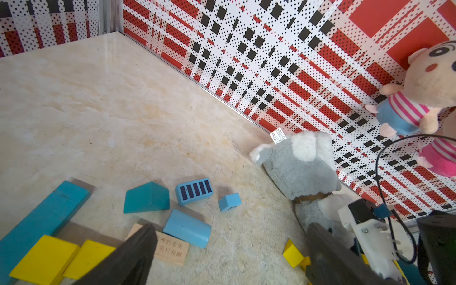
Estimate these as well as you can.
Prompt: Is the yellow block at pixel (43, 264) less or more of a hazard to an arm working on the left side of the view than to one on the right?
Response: More

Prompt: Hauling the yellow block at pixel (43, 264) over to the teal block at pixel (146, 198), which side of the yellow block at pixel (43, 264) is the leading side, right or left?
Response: Right

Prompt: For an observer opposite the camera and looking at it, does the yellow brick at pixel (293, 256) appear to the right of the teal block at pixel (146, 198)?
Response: No

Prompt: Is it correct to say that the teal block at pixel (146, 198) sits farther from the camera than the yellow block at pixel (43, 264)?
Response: Yes

